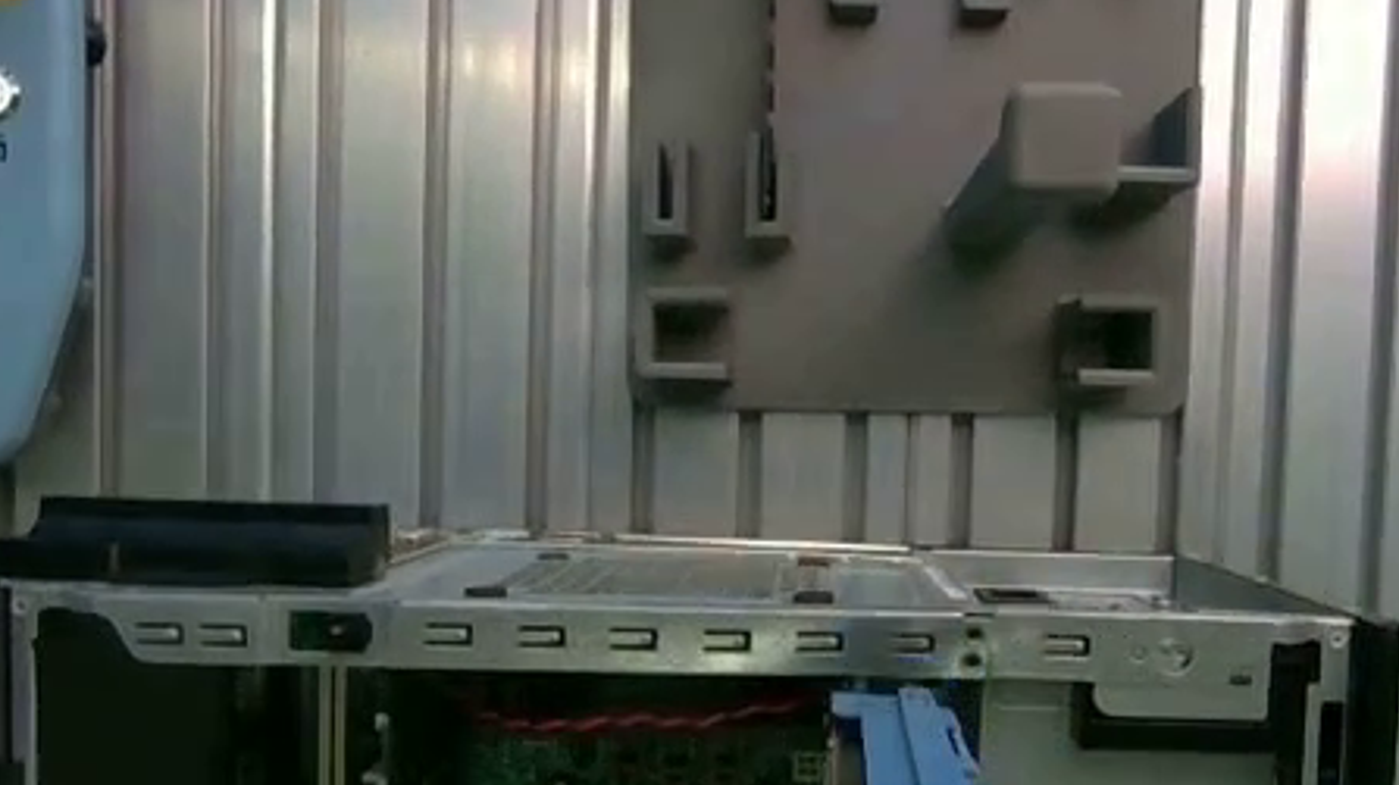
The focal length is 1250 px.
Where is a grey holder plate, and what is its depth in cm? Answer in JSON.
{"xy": [921, 26], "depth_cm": 44.6}
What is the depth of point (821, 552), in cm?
44.4
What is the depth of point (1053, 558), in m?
0.460
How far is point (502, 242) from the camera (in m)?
0.455
